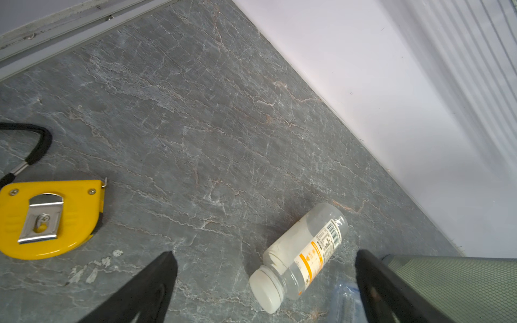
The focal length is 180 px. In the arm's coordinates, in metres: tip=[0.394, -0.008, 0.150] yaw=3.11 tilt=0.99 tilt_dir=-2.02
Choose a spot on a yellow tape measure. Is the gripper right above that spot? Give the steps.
Yellow tape measure: pixel (48, 218)
Spot straight below the gripper: (194, 252)
Gap right in the picture ≈ -0.116 m
Gap up in the picture ≈ 0.026 m
Picture right, in the arm's axes = (cos(yaw), sin(yaw)) = (cos(3.11), sin(3.11)) = (-1.000, 0.032)
Picture up, in the arm's axes = (-sin(yaw), cos(yaw)) = (-0.032, -1.000)
Move = gap right × picture right + gap up × picture up = -0.116 × (-1.000, 0.032) + 0.026 × (-0.032, -1.000) = (0.115, -0.030) m
Target = tip + move = (0.394, -0.008) + (0.115, -0.030) = (0.509, -0.038) m
Length of the move = √(0.115² + (-0.030)²) = 0.119 m
Lined up (within 0.02 m)? 0.119 ≥ 0.02, so no
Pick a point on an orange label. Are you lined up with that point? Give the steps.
Orange label: pixel (304, 253)
Spot straight below the gripper: (194, 252)
Gap right in the picture ≈ 0.111 m
Gap up in the picture ≈ -0.001 m
Picture right, in the arm's axes = (cos(yaw), sin(yaw)) = (cos(3.11), sin(3.11)) = (-1.000, 0.032)
Picture up, in the arm's axes = (-sin(yaw), cos(yaw)) = (-0.032, -1.000)
Move = gap right × picture right + gap up × picture up = 0.111 × (-1.000, 0.032) + (-0.001) × (-0.032, -1.000) = (-0.111, 0.005) m
Target = tip + move = (0.394, -0.008) + (-0.111, 0.005) = (0.283, -0.003) m
Length of the move = √((-0.111)² + 0.005²) = 0.111 m
Lined up (within 0.02 m)? 0.111 ≥ 0.02, so no
